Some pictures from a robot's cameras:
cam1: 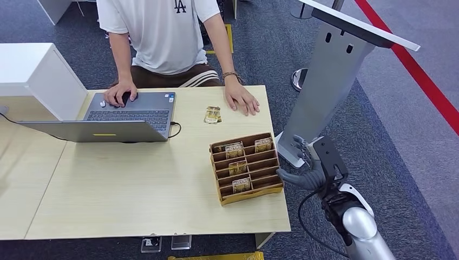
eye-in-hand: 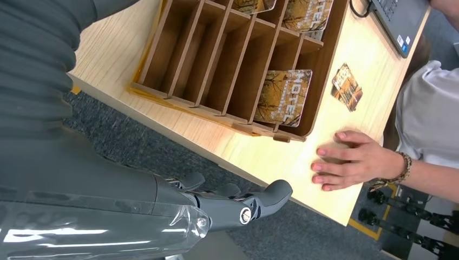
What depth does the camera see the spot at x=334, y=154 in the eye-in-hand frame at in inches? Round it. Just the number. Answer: 12
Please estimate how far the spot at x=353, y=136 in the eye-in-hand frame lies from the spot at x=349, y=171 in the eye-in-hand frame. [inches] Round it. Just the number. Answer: 2
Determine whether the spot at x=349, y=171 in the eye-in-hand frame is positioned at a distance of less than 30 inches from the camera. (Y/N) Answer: Y
